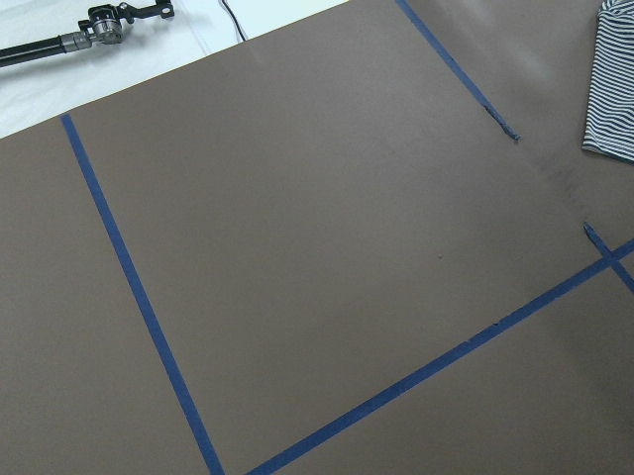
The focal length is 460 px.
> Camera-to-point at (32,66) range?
~61.6 cm.
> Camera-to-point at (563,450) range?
~37.7 cm.
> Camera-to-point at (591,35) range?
~54.2 cm.
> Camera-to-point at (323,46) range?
~52.3 cm.
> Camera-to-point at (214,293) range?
~41.6 cm.
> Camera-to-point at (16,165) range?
~45.5 cm.
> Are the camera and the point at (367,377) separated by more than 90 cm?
No.
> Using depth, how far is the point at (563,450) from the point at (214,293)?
~32.3 cm.
